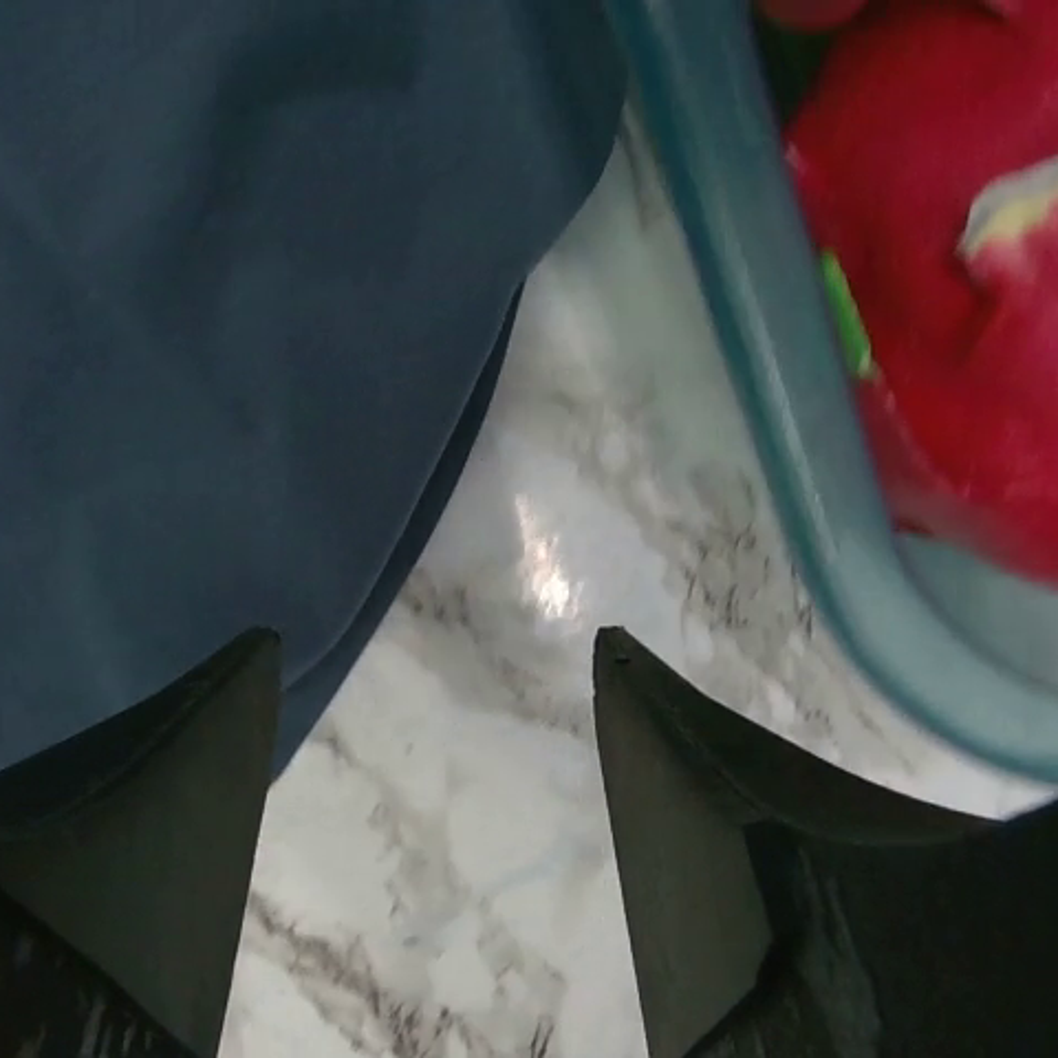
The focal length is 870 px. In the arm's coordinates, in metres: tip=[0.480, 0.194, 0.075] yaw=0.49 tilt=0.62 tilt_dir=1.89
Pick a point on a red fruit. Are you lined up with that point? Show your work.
Red fruit: at (1015, 402)
Spot straight below the gripper: (413, 556)
Offset right in the image ~ 0.083 m
Offset up in the image ~ 0.043 m
Image right, in the arm's axes = (cos(yaw), sin(yaw)) = (cos(0.49), sin(0.49)) = (0.882, 0.471)
Image up, in the arm's axes = (-sin(yaw), cos(yaw)) = (-0.471, 0.882)
Move = offset right * image right + offset up * image up = 0.083 * (0.882, 0.471) + 0.043 * (-0.471, 0.882) = (0.053, 0.077) m
Goal = tip + move = (0.480, 0.194) + (0.053, 0.077) = (0.533, 0.271) m
Length of the move = sqrt(0.053**2 + 0.077**2) = 0.093 m
Lined up (within 0.02 m)? 0.093 >= 0.02, so no
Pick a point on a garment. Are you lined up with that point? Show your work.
Garment: at (137, 285)
Spot straight below the gripper: (413, 556)
Offset right in the image ~ -0.055 m
Offset up in the image ~ 0.062 m
Image right, in the arm's axes = (cos(yaw), sin(yaw)) = (cos(0.49), sin(0.49)) = (0.882, 0.471)
Image up, in the arm's axes = (-sin(yaw), cos(yaw)) = (-0.471, 0.882)
Move = offset right * image right + offset up * image up = -0.055 * (0.882, 0.471) + 0.062 * (-0.471, 0.882) = (-0.078, 0.029) m
Goal = tip + move = (0.480, 0.194) + (-0.078, 0.029) = (0.402, 0.223) m
Length of the move = sqrt((-0.078)**2 + 0.029**2) = 0.083 m
Lined up (within 0.02 m)? 0.083 >= 0.02, so no
